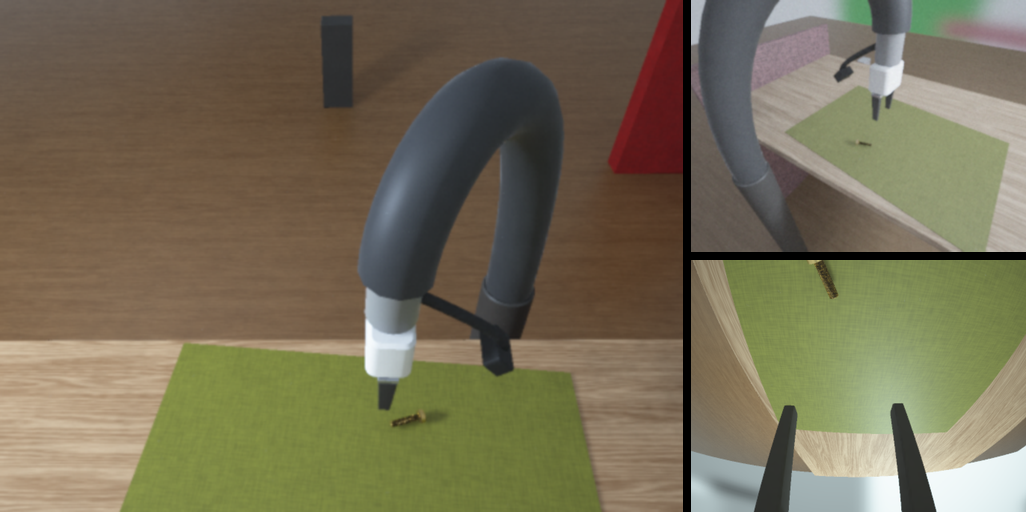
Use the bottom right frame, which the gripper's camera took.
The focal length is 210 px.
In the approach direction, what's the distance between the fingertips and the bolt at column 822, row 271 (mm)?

114 mm

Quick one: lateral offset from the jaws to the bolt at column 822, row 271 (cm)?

Left: 2 cm

